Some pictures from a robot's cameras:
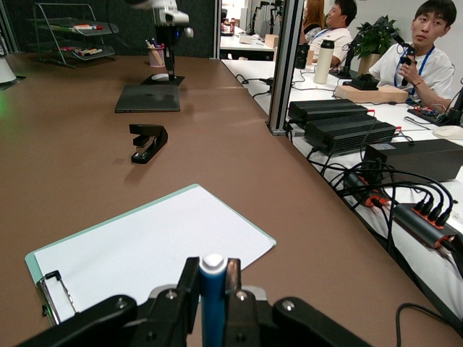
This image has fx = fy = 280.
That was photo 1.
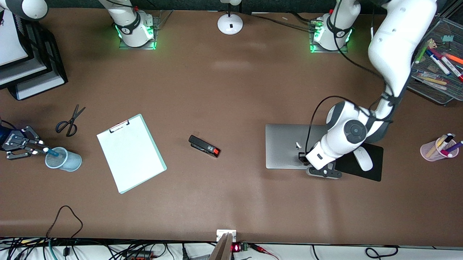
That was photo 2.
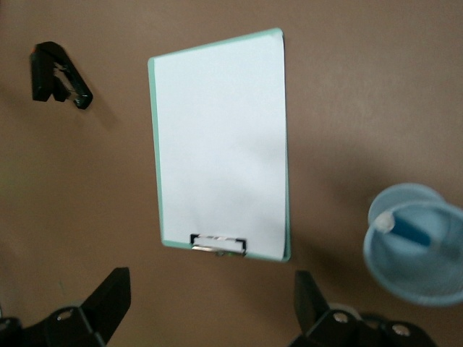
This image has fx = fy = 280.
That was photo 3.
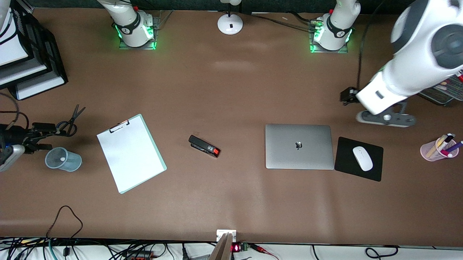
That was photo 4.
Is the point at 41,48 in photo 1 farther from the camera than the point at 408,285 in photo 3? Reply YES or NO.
YES
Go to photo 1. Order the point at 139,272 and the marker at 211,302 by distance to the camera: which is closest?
The marker at 211,302
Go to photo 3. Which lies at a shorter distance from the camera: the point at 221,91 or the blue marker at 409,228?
The blue marker at 409,228
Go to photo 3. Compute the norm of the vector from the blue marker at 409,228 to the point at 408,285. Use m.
About 0.053 m
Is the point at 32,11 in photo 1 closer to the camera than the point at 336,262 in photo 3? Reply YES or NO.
NO
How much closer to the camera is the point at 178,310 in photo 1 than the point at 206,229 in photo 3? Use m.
0.325 m
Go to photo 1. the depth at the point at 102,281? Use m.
About 0.372 m
